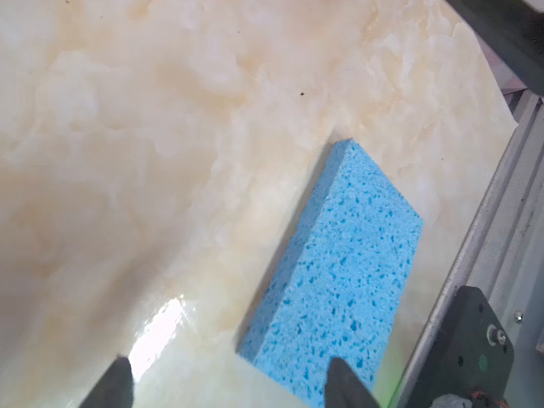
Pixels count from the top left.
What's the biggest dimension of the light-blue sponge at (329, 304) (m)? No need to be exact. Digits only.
0.12

